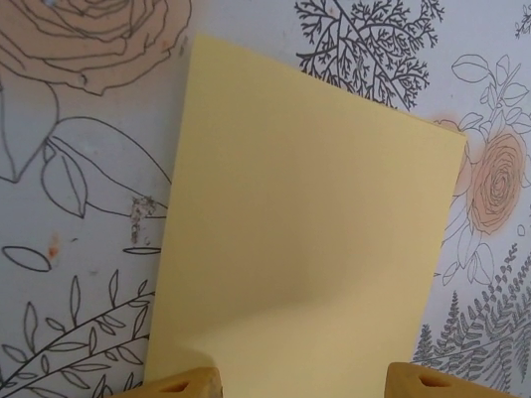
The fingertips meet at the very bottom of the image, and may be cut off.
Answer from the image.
### How far does the arm still need to advance before the fingertips are even with the sheet seen at (309, 258)?
Around 20 mm.

### What left/right and up/down correction puts the sheet seen at (309, 258) dead ahead of the jaws?
Right by 2 mm and up by 24 mm.

